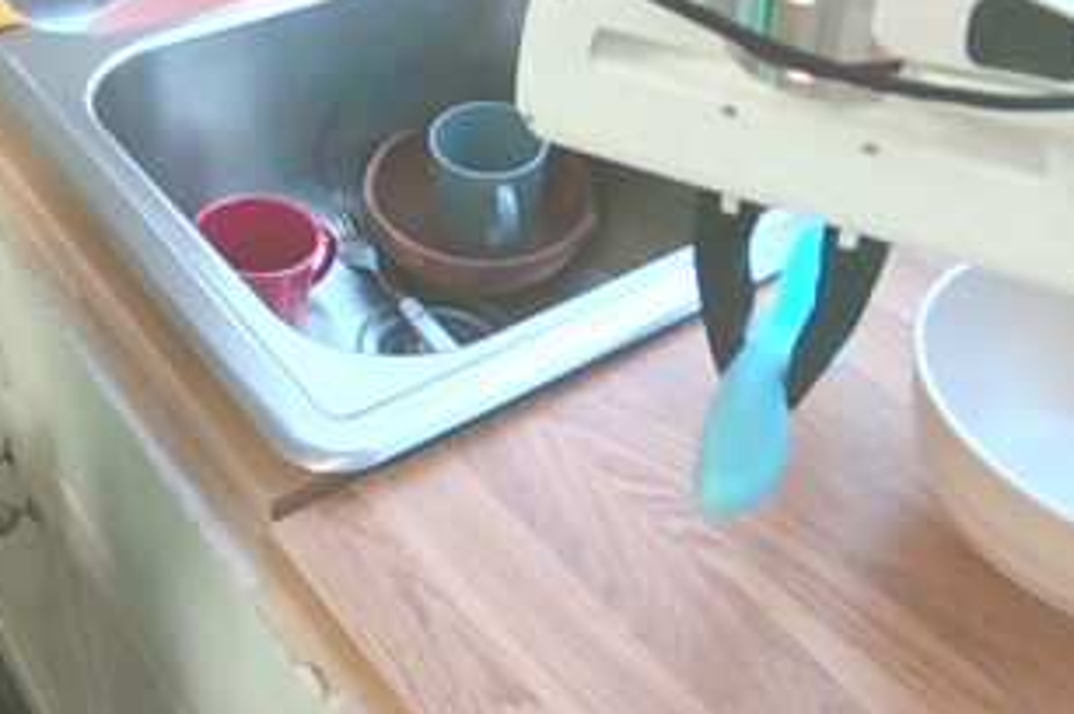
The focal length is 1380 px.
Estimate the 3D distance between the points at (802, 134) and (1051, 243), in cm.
7.7
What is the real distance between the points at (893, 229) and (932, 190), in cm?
2.0
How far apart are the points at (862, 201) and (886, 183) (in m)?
0.011
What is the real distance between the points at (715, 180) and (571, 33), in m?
0.068
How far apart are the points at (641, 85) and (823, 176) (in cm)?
6.4
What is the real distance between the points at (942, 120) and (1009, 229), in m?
0.039
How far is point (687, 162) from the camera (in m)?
0.460
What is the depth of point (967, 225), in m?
0.416
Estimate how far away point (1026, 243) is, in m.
0.408
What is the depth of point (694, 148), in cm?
45.5
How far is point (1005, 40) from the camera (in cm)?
36.1
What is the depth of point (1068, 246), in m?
0.401
